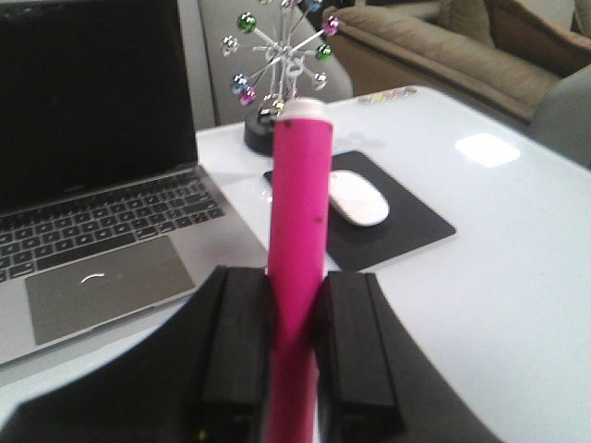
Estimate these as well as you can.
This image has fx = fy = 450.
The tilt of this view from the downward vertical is 50 deg.
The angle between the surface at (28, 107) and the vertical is 8 deg.
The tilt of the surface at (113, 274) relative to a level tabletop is 0 deg.
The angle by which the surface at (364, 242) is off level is 0 deg.
